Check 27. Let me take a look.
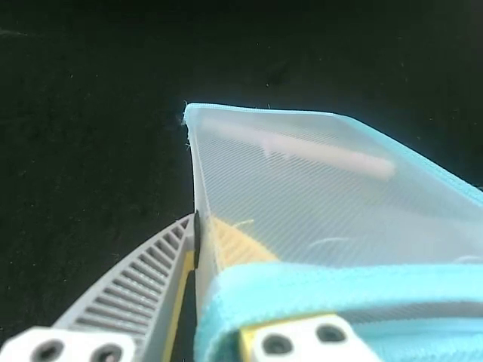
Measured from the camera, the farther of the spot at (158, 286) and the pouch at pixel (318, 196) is the pouch at pixel (318, 196).
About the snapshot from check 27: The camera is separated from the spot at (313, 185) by 22.8 centimetres.
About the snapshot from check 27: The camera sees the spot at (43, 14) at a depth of 31.5 centimetres.
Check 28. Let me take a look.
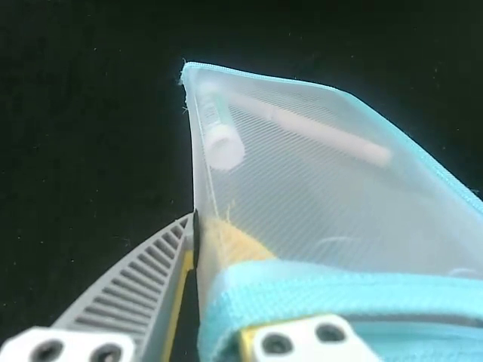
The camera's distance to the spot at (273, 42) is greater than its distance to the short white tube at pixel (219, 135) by 9.9 centimetres.
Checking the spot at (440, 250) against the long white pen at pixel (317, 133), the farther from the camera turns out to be the long white pen at pixel (317, 133).
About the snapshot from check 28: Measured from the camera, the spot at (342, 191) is 20.8 centimetres away.
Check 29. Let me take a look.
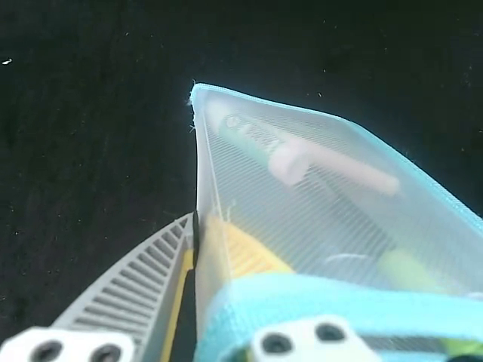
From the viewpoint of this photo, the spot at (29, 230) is 25.4 centimetres away.
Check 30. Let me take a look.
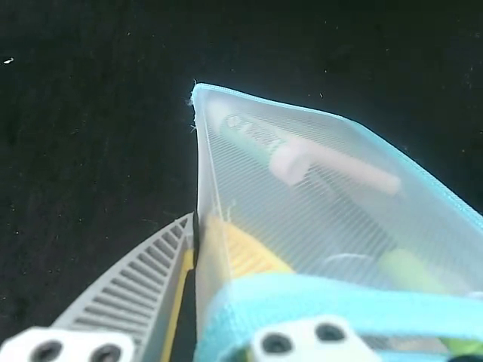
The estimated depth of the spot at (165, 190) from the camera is 26.2 centimetres.
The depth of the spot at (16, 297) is 25.1 centimetres.
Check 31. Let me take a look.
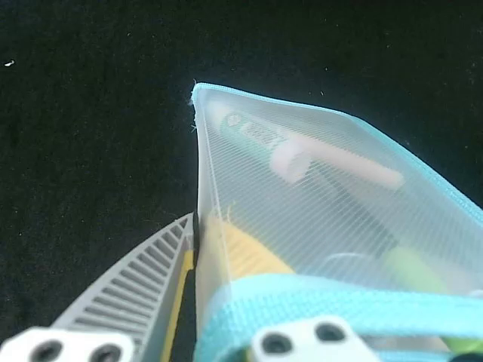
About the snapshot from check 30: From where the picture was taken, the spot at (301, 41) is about 27.4 centimetres away.
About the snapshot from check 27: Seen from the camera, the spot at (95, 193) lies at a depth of 26.4 centimetres.
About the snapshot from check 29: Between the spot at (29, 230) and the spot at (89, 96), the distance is 10.9 centimetres.
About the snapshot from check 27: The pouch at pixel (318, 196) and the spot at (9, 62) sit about 28.3 centimetres from each other.
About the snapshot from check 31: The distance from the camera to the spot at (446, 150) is 27.5 centimetres.
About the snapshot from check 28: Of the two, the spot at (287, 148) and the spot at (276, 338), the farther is the spot at (287, 148).
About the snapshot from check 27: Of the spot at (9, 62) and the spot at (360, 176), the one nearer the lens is the spot at (360, 176).
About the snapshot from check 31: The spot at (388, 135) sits 27.5 centimetres from the camera.
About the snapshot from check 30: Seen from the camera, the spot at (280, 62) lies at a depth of 27.1 centimetres.
